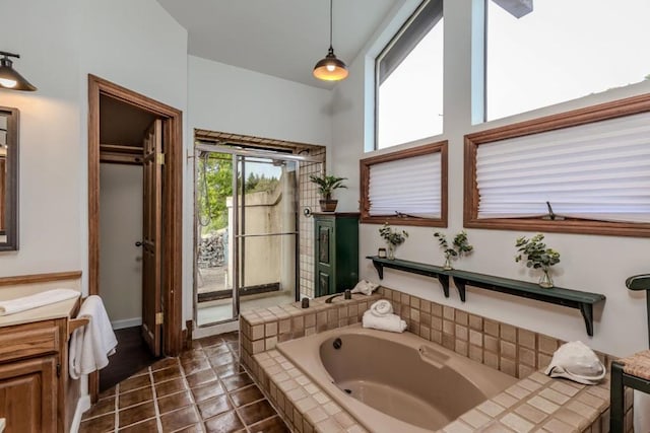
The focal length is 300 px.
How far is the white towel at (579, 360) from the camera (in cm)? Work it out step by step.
Edges: (544, 371), (606, 371)
Real span ≈ 32.6 cm
Span in the image = 606 − 544 = 62 px
Depth = focal length × real span ÷ span in the image = 300 × 32.6 ÷ 62 = 157.7 cm
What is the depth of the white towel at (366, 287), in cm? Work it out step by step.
Edges: (351, 291), (379, 285)
Real span ≈ 29.6 cm
Span in the image = √((379 − 351)² + (291 − 285)²) = 29 px
Depth = focal length × real span ÷ span in the image = 300 × 29.6 ÷ 29 = 306.2 cm
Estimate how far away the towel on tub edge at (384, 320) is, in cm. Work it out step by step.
Edges: (362, 318), (407, 325)
Real span ≈ 40.2 cm
Span in the image = √((407 − 362)² + (325 − 318)²) = 46 px
Depth = focal length × real span ÷ span in the image = 300 × 40.2 ÷ 46 = 262.2 cm
